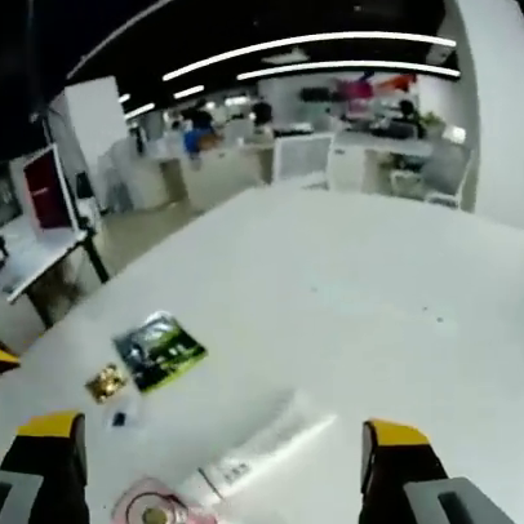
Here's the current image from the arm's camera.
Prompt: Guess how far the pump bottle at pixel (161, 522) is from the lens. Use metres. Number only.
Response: 0.096

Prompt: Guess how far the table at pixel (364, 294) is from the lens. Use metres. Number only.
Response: 0.428

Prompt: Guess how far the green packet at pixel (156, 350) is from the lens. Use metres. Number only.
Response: 0.424

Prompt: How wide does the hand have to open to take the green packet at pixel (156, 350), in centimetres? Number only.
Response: 11.5

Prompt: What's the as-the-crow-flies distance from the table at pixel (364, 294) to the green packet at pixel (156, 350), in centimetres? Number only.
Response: 36.0

